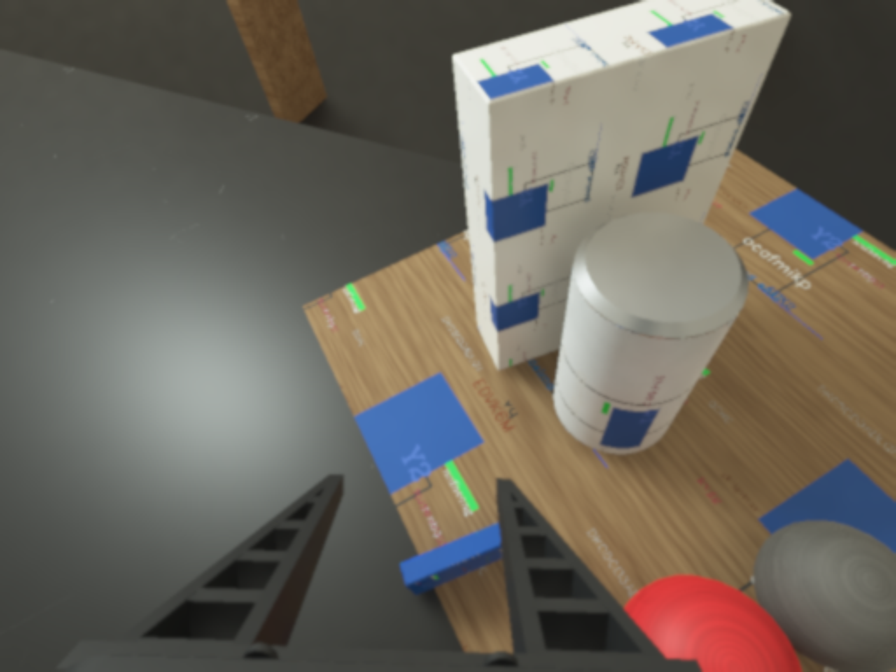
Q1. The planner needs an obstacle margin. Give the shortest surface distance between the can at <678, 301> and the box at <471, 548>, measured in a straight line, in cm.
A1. 5.2 cm

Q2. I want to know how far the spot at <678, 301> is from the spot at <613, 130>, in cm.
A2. 7.2 cm

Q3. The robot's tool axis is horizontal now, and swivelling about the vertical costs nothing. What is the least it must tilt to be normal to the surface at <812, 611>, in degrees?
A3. 40°

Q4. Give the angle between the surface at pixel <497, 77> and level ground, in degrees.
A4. 0°

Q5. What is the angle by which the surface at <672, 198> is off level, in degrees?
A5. 90°

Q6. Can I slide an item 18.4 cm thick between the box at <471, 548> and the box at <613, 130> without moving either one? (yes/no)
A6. no

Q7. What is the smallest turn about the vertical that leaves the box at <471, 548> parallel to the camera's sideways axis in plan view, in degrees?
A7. 20°

